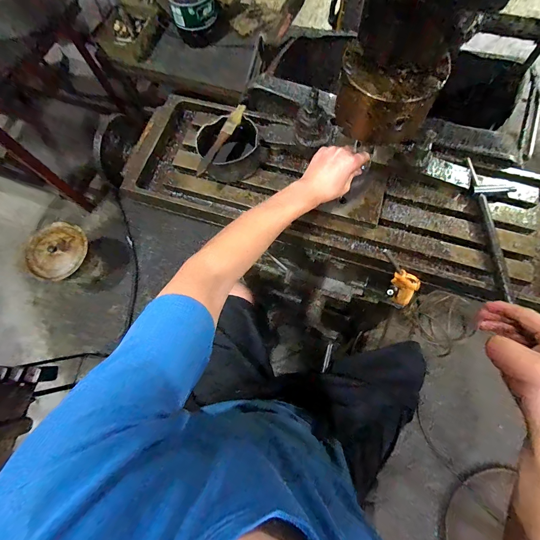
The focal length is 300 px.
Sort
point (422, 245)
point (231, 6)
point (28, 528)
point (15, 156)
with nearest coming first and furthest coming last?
1. point (28, 528)
2. point (422, 245)
3. point (231, 6)
4. point (15, 156)

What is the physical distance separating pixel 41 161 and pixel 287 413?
2.223 m

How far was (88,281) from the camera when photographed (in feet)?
4.537

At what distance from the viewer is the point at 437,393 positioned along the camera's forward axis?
1.224 m

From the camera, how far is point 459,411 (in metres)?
1.144

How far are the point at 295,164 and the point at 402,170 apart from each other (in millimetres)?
188

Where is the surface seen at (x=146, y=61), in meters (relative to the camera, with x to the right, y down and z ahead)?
(-0.537, -0.906, 1.284)

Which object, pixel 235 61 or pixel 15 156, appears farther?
pixel 15 156

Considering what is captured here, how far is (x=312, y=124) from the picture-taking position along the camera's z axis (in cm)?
46.6

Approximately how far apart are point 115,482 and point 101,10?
2331 millimetres

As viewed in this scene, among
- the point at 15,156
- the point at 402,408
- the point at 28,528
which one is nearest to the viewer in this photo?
the point at 28,528

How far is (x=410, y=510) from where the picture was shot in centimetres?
117.0

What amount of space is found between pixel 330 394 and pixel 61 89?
2312 mm

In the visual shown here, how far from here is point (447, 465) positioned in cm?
112.8

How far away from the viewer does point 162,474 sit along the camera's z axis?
0.664 feet

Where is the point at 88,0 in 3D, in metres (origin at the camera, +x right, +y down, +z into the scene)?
(-0.987, -1.462, 1.602)

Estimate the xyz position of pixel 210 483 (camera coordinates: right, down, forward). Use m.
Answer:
(-0.044, 0.159, 0.221)

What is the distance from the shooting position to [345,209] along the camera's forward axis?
0.498m

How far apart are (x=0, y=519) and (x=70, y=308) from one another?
149.9 cm

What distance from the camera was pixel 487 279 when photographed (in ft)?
1.563

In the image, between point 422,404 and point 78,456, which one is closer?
point 78,456

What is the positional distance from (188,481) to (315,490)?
15.7 centimetres

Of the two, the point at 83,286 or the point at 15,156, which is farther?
the point at 15,156
